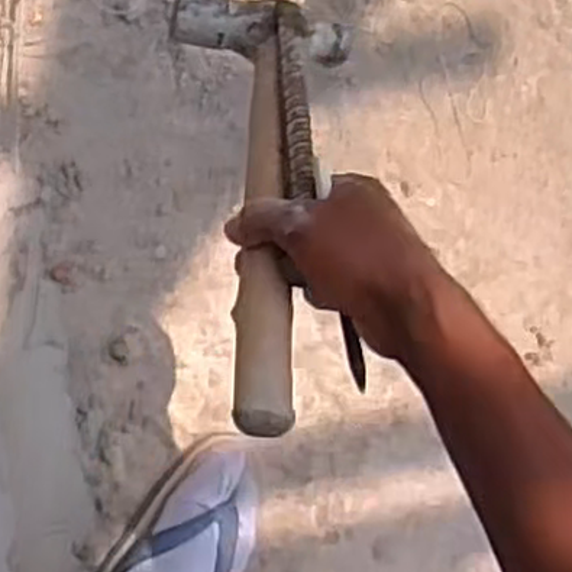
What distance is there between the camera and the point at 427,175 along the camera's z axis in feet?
3.108

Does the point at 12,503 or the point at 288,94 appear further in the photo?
the point at 12,503

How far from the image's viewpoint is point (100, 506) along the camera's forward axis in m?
0.915

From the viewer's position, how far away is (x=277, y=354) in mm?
514

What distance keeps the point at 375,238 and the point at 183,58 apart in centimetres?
42.6

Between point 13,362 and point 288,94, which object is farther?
point 13,362

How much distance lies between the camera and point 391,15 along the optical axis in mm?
919

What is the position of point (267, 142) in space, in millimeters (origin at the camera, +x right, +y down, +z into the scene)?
(-11, -84, 596)

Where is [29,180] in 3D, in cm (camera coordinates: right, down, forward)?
(-20.9, -8.7, 83.4)

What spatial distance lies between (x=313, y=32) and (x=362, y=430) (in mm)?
435

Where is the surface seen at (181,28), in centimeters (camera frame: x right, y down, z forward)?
(-6.7, -16.6, 64.9)

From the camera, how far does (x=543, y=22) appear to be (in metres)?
0.972

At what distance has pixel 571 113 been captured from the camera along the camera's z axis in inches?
39.21

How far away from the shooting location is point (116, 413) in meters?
0.905

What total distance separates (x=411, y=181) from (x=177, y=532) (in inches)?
14.35

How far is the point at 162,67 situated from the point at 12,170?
0.153 m

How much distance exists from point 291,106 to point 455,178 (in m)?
0.392

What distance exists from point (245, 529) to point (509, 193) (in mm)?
391

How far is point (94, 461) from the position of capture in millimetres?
905

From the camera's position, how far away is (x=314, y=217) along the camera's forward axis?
0.506 m
